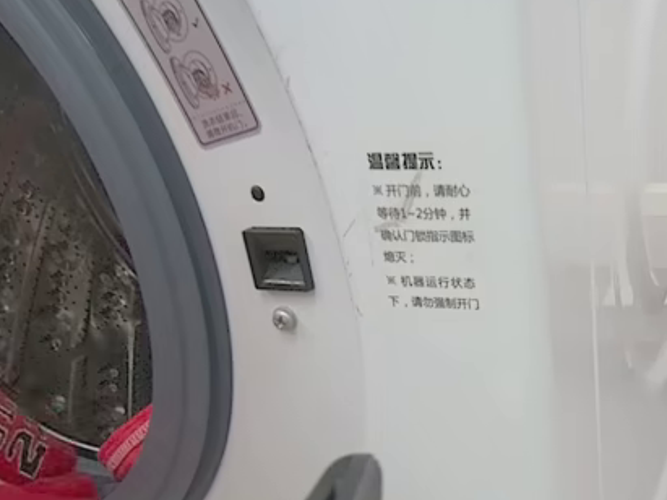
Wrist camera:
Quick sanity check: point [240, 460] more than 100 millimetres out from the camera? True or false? true
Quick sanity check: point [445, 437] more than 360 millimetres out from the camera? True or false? false
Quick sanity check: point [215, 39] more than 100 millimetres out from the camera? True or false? true
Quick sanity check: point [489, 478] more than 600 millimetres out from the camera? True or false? false
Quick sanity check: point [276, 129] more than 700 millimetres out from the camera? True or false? false
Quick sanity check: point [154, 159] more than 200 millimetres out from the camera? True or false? true
